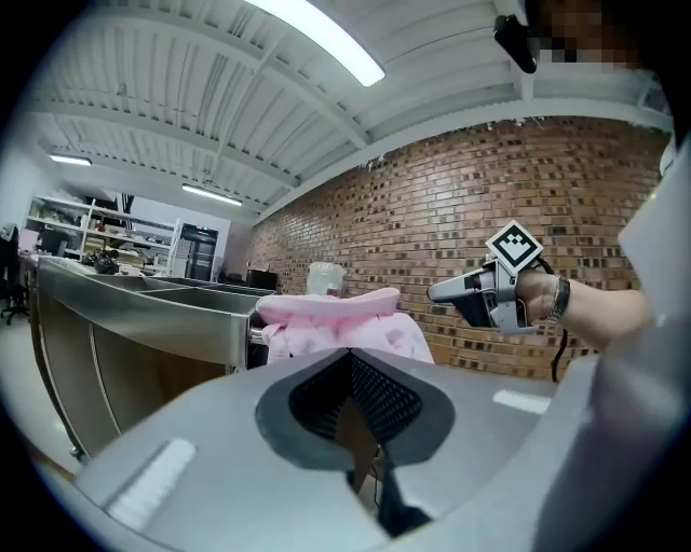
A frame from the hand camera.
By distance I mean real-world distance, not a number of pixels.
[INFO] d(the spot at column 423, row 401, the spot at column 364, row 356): 0.047 m.
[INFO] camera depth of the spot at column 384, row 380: 0.070 m.
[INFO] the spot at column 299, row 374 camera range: 0.070 m.
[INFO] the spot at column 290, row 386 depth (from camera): 0.060 m.
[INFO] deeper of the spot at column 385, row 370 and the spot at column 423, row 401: The spot at column 385, row 370.
